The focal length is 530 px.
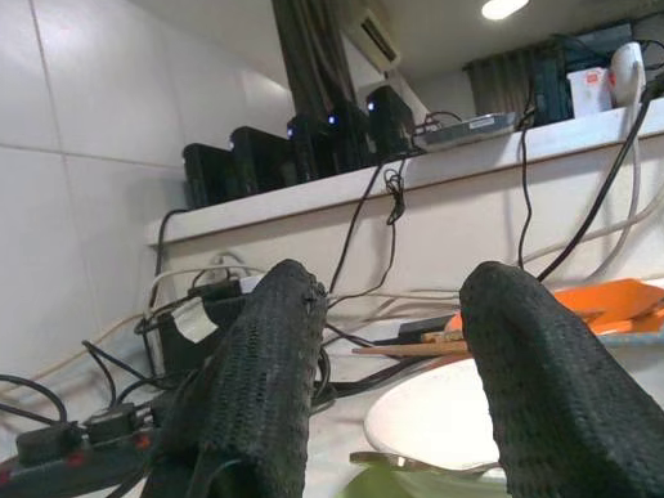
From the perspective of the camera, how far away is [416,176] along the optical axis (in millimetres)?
668

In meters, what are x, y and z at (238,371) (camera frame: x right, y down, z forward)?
(-0.012, 0.016, 0.067)

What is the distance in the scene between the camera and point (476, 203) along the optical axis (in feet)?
2.192

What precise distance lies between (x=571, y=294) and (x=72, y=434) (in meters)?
0.491

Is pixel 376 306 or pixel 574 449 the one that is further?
pixel 376 306

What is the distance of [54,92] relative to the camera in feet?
2.335

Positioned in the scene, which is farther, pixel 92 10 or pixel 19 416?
pixel 92 10

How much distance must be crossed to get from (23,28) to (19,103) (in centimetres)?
10.9

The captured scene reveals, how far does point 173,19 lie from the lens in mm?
1002

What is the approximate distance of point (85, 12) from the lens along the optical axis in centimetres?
79.8

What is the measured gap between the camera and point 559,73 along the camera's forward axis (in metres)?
0.661

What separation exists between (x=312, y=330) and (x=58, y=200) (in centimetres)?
68.8

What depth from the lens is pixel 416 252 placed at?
70.5 cm

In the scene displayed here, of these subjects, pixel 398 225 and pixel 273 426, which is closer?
pixel 273 426

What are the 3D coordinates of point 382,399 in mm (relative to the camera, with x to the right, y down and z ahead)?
(27, 80, 274)

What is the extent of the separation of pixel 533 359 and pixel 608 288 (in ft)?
1.632

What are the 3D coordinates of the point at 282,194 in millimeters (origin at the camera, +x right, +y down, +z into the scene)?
(-70, -76, 744)

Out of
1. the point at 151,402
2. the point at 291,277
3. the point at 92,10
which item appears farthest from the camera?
the point at 92,10

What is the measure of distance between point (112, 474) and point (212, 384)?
17.11 inches

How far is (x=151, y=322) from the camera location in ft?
2.217

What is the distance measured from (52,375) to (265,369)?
640 mm

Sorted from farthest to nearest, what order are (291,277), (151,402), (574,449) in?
(151,402), (291,277), (574,449)

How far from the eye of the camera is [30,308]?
0.602 m
